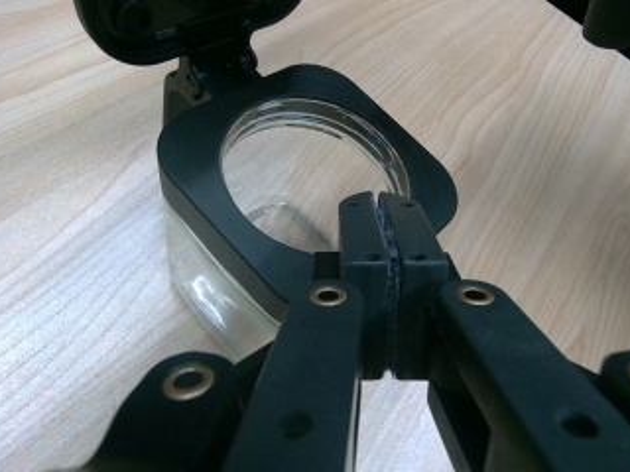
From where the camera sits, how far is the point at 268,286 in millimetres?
91

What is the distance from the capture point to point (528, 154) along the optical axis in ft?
0.936

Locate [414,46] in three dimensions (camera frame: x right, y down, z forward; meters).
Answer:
(0.075, -0.142, 0.314)

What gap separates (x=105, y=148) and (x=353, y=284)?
0.171m

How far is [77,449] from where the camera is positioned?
0.148 m

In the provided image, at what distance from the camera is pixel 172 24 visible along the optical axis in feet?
0.415

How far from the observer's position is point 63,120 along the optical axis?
0.209 metres

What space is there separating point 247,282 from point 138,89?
0.176 m

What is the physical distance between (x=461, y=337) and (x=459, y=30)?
1.146 ft

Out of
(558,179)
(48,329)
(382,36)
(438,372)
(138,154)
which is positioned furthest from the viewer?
(382,36)

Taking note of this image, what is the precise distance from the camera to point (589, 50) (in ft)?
1.271

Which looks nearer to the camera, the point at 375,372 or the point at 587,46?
the point at 375,372

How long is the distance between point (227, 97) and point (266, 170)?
0.327 feet

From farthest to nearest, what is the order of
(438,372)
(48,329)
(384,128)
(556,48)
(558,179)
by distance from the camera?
(556,48) > (558,179) > (48,329) > (384,128) > (438,372)

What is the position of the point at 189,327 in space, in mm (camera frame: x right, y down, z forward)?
(-50, 37, 176)

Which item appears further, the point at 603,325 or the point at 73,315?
the point at 603,325

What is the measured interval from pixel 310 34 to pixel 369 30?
0.050m

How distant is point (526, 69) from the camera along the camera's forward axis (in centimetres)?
34.1

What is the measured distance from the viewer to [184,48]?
136 millimetres

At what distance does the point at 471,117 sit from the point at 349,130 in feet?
0.619

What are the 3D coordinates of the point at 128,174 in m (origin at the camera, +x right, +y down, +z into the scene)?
(-0.086, -0.029, 0.204)

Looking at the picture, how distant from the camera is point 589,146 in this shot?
308 millimetres

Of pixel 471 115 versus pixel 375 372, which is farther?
pixel 471 115
